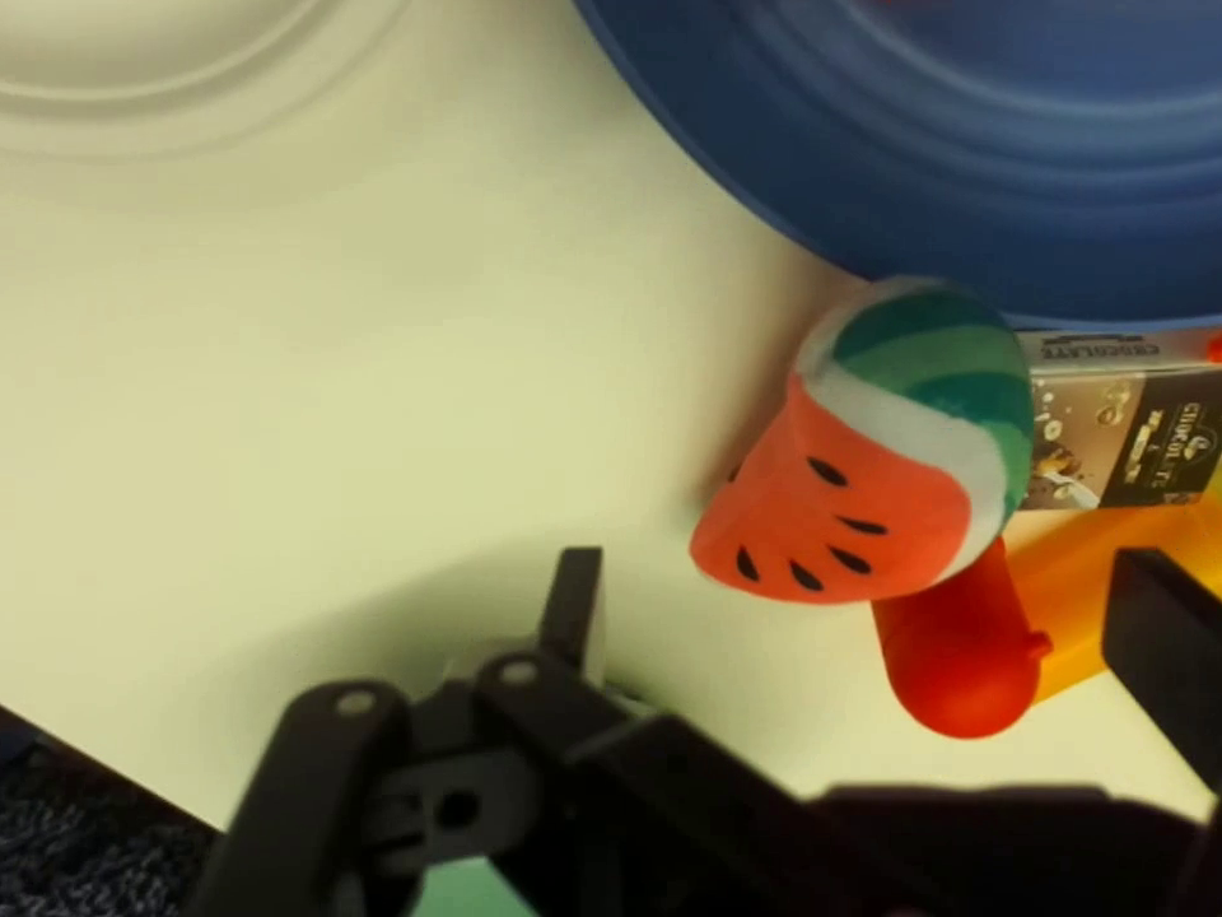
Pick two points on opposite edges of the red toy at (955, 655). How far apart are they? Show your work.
True size ≈ 4.1 cm
Endpoints: (891, 686), (1028, 621)
Size in the image = √((1028 − 891)² + (686 − 621)²) = 152 px
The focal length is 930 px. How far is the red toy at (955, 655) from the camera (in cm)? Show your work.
Depth = focal length × true size ÷ size in the image = 930 × 4.1 ÷ 152 = 25.1 cm
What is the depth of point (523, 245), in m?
0.22
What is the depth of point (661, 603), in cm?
30.7
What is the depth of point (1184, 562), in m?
0.26
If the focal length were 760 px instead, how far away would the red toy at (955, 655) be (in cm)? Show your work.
Depth = focal length × true size ÷ size in the image = 760 × 4.1 ÷ 152 = 20.5 cm
